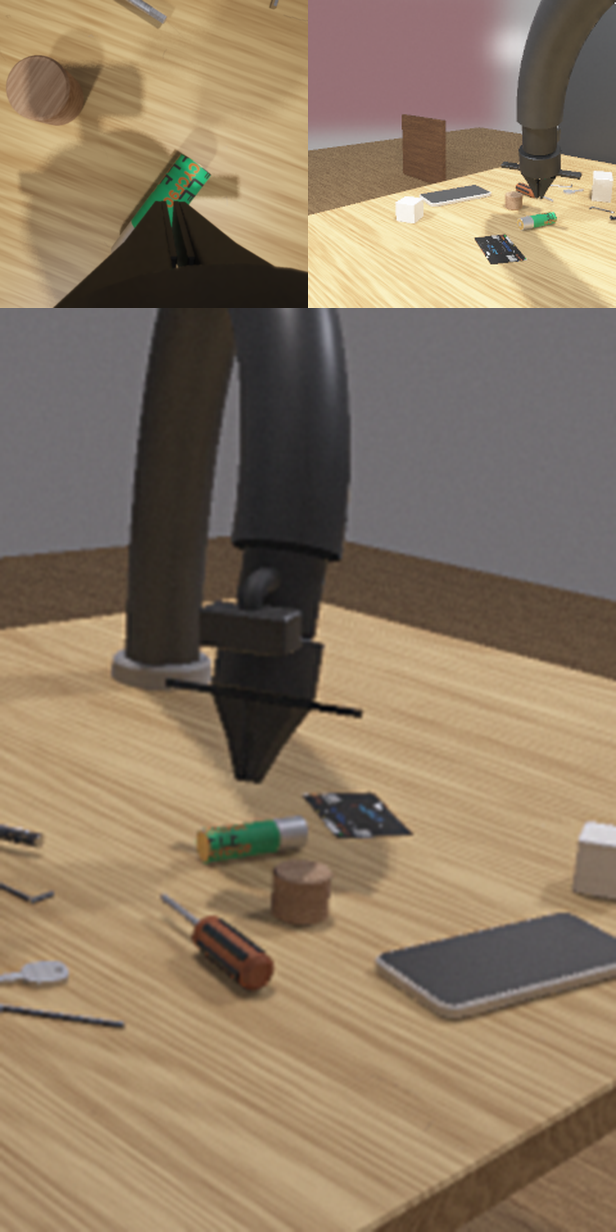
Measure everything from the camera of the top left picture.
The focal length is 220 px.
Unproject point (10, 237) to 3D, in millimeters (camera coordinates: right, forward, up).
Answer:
(-93, 138, -54)

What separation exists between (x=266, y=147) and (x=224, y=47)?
0.219 feet

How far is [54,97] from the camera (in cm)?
11.0

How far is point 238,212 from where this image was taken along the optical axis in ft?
0.469

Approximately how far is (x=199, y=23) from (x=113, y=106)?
0.074 m

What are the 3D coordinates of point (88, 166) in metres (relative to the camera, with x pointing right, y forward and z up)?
(-0.042, 0.139, -0.008)

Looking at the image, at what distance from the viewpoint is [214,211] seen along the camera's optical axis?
0.142 metres

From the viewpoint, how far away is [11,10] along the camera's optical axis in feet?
0.444

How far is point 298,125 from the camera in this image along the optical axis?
143mm

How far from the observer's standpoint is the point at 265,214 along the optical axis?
0.144 m

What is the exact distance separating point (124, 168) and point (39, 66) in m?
0.073

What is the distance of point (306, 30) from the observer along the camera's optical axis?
142 mm

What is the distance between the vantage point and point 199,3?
139mm

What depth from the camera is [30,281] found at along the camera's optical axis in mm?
139

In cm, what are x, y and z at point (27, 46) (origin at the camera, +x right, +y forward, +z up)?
(-8.1, 13.6, 6.8)
